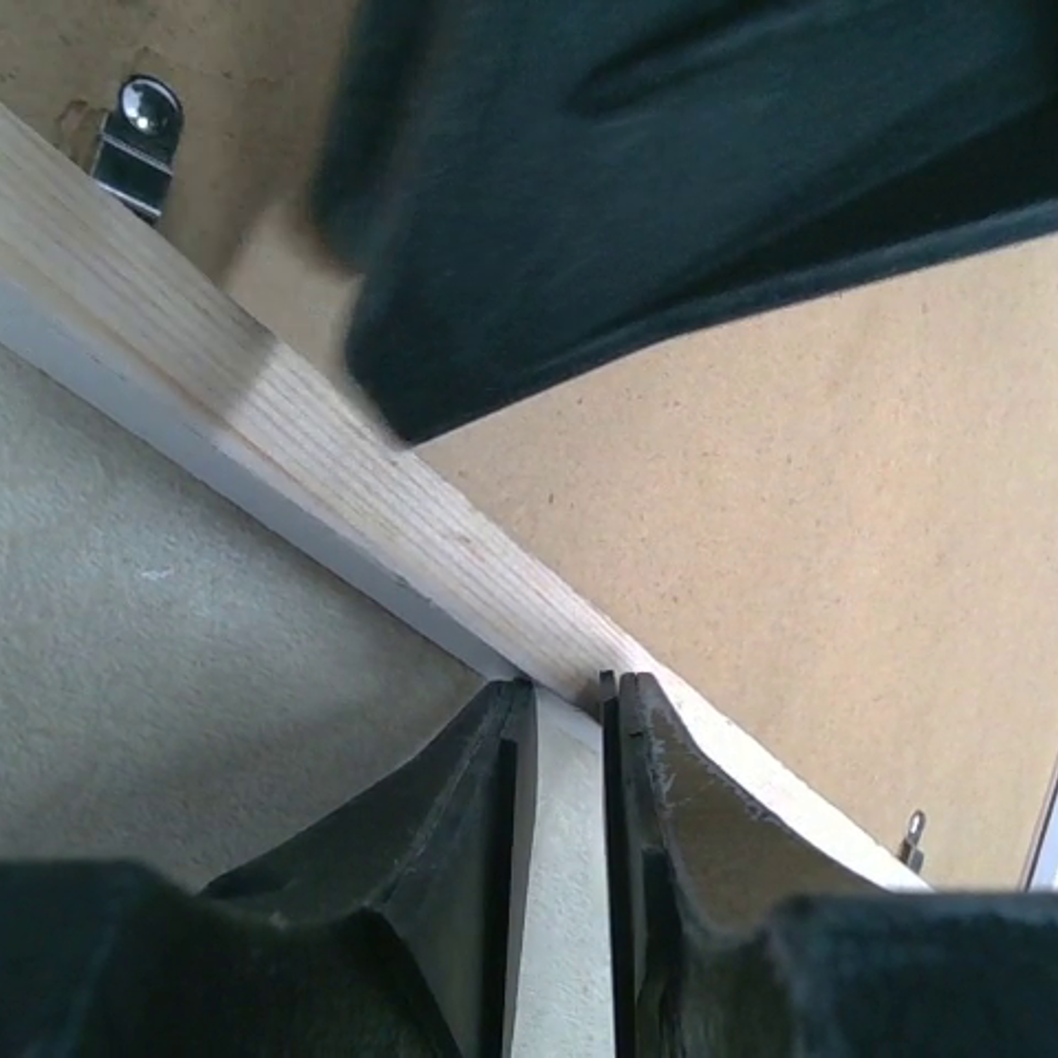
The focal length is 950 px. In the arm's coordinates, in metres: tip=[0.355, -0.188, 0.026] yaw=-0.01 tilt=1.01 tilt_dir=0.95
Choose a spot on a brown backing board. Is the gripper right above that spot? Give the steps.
Brown backing board: pixel (825, 490)
Where the gripper would land: (568, 697)
Gap right in the picture ≈ 0.080 m
Gap up in the picture ≈ 0.032 m
Picture right, in the arm's axes = (cos(yaw), sin(yaw)) = (cos(-0.01), sin(-0.01)) = (1.000, -0.010)
Picture up, in the arm's axes = (-sin(yaw), cos(yaw)) = (0.010, 1.000)
Move = gap right × picture right + gap up × picture up = 0.080 × (1.000, -0.010) + 0.032 × (0.010, 1.000) = (0.080, 0.031) m
Goal = tip + move = (0.355, -0.188) + (0.080, 0.031) = (0.435, -0.157) m
Length of the move = √(0.080² + 0.031²) = 0.086 m
Lined up (within 0.02 m)? 0.086 ≥ 0.02, so no
